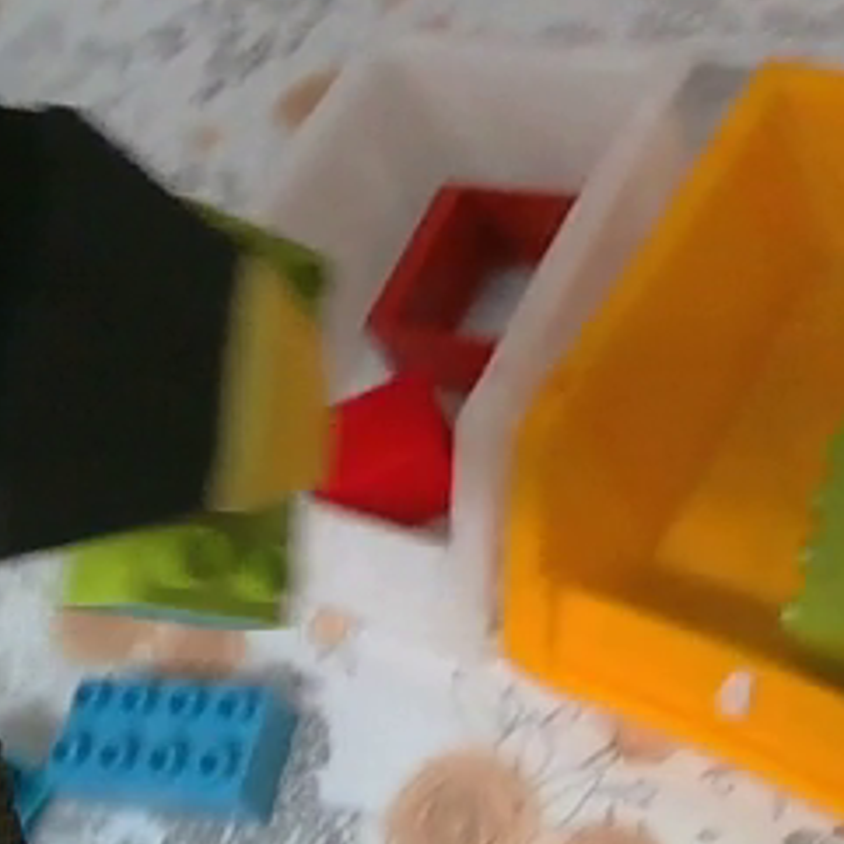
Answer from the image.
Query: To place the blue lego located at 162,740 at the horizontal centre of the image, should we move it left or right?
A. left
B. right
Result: B.
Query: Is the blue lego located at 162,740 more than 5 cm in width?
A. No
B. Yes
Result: A.
